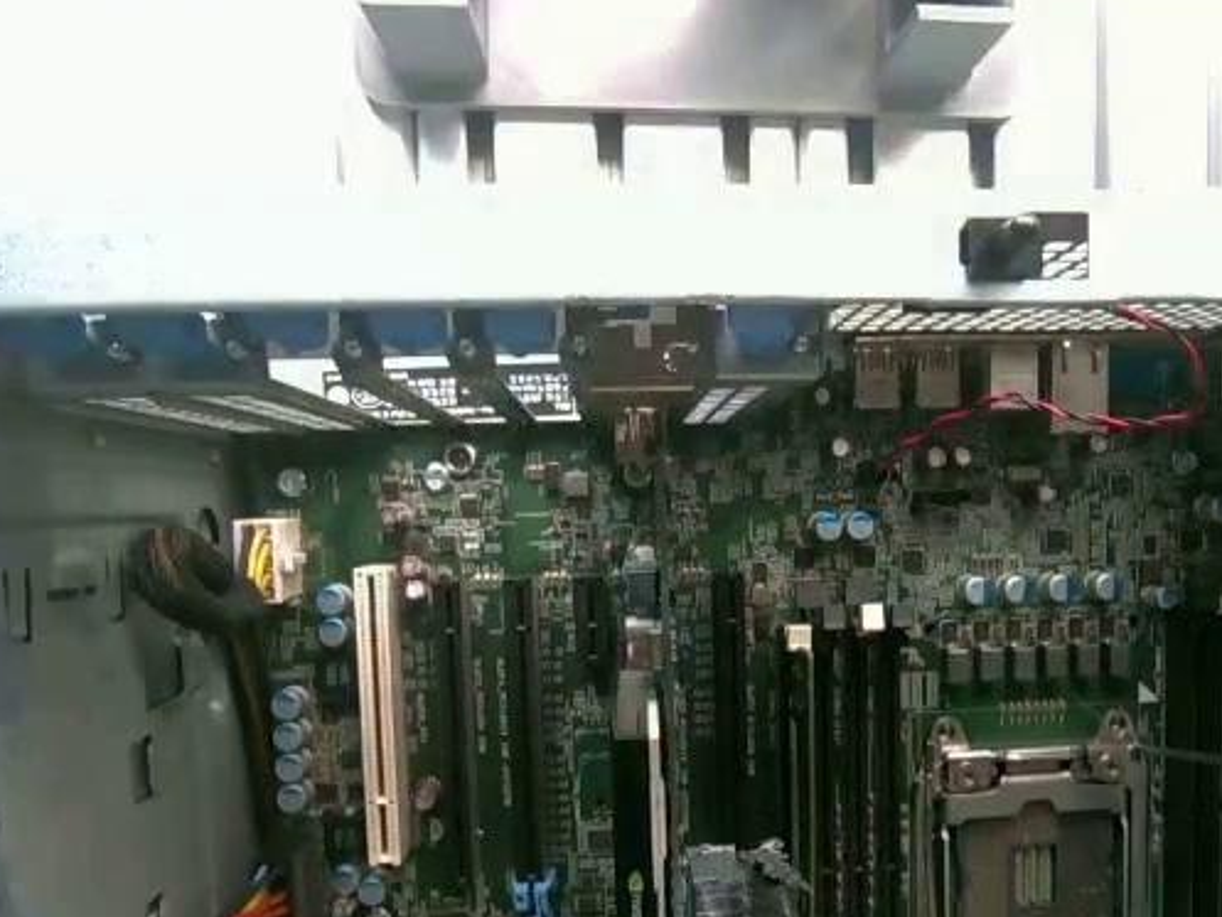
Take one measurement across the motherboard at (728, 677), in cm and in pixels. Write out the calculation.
Real span ≈ 26.9 cm
Opposite edges: (274, 697), (1161, 658)
Span in the image = √((1161 − 274)² + (697 − 658)²) = 888 px
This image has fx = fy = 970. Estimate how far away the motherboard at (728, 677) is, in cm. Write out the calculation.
Distance = focal length × real span / span in the image = 970 × 26.9 / 888 = 29.4 cm
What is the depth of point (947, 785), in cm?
29.7
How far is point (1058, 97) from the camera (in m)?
0.312
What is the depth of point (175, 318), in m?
0.160
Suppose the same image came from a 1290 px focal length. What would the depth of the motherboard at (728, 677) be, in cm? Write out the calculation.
Distance = focal length × real span / span in the image = 1290 × 26.9 / 888 = 39.1 cm
